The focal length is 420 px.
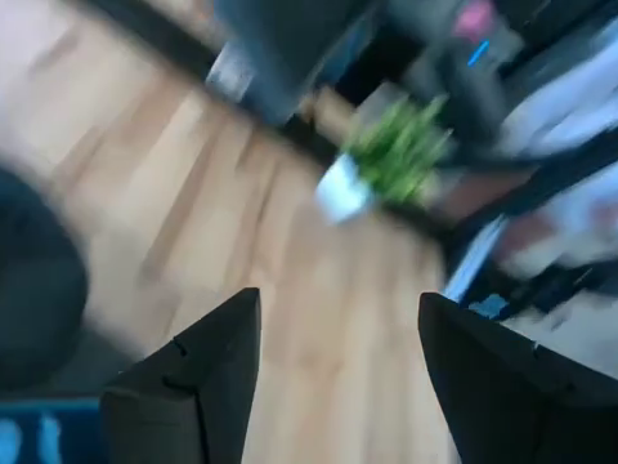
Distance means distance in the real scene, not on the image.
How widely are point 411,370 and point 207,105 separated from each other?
41.0 cm

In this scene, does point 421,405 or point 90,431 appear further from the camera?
point 421,405

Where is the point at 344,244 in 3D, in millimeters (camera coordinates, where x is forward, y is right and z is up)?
(538, 45, -16)

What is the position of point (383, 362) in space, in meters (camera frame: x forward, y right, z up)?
(0.477, 0.085, -0.150)

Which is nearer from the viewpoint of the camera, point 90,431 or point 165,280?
point 90,431

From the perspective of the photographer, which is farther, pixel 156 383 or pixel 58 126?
pixel 58 126

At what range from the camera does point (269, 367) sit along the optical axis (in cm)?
38.8

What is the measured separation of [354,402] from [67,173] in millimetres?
351

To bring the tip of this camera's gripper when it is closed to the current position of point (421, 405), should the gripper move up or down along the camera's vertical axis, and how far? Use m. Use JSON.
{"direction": "down", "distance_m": 0.181}

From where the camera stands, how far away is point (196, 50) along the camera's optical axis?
21.43 inches

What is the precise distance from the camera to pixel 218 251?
0.420 m

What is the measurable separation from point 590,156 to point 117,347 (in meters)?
0.566

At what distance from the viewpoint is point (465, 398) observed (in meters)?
0.082

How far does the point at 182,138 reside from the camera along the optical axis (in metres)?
0.468

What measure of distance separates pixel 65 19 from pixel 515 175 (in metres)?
0.598

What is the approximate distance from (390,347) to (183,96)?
391mm

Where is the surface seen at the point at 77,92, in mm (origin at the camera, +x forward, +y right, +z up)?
(417, -233, 141)

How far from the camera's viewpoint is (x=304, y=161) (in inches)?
22.63

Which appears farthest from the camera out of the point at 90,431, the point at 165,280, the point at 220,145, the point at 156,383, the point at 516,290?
the point at 516,290

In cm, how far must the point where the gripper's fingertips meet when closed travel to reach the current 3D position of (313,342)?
33.8

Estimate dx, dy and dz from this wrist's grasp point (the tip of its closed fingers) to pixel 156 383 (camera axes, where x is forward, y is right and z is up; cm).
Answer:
(-4.9, -3.2, -0.2)

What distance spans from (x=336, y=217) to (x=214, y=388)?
0.493 metres

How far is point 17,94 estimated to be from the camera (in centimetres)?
37.6

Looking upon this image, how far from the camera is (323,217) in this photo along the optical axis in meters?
0.539

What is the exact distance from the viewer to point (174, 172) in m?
0.438

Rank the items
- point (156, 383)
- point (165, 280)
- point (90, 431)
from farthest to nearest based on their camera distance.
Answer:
point (165, 280) > point (156, 383) > point (90, 431)

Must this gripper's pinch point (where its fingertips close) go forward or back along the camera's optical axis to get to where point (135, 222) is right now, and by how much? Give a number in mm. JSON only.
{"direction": "forward", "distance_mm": 274}
